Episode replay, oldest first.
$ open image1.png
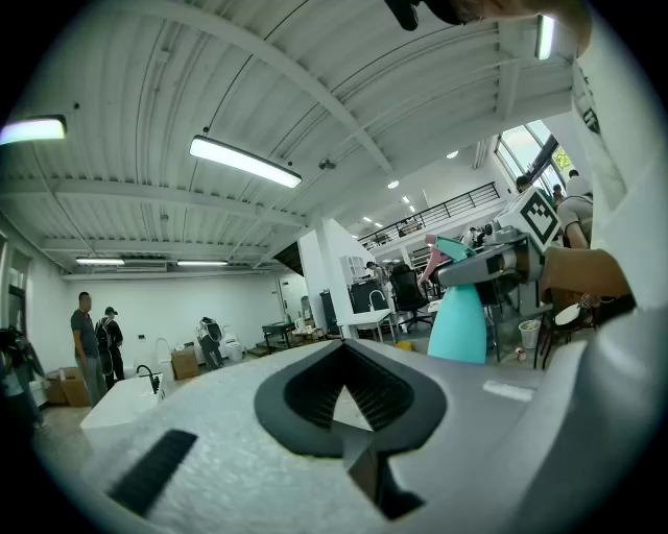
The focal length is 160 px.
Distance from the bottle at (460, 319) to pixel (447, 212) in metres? They're about 8.42m apart.
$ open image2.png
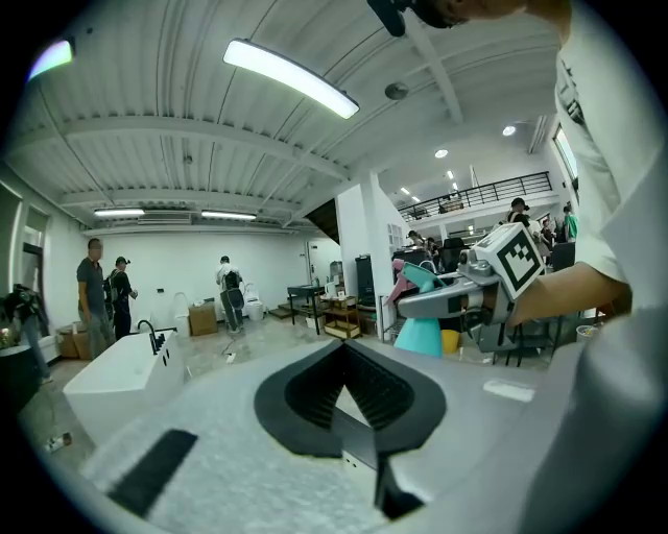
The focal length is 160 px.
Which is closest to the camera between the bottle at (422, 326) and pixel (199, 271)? The bottle at (422, 326) is the nearer one.
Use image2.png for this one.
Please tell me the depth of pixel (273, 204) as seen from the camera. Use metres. Pixel (273, 204) sits about 3.50m away.
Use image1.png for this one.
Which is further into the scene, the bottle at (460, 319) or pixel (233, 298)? Farther: pixel (233, 298)
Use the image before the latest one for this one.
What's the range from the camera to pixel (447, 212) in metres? 6.42m or so.
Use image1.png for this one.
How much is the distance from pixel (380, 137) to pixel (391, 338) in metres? Roughly 3.22m in a straight line.
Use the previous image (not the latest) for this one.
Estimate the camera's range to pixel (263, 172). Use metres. Pixel (263, 172) sits about 1.43m away.
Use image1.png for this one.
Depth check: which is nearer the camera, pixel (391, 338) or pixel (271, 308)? The nearer one is pixel (391, 338).
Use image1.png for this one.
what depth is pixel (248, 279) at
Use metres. Around 5.12m.
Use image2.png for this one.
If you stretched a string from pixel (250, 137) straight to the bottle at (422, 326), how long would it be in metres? Roughly 2.45m in a straight line.
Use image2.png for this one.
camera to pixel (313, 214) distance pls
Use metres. Around 4.12m.
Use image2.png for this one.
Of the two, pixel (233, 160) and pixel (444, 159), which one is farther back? That would be pixel (444, 159).
